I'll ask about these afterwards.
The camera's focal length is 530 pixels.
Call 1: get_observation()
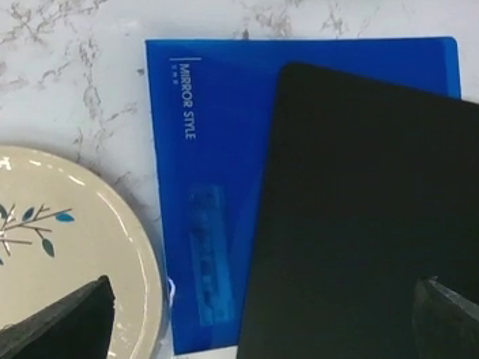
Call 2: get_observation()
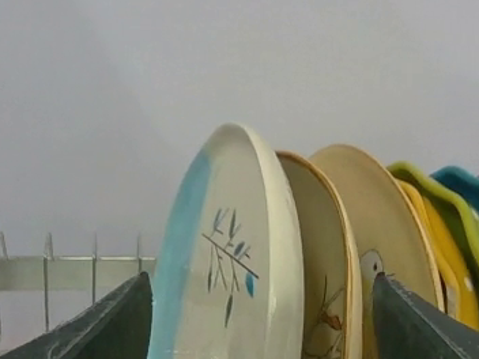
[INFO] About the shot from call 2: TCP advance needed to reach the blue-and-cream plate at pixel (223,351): 0.02 m
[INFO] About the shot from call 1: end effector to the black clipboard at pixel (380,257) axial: 0.16 m
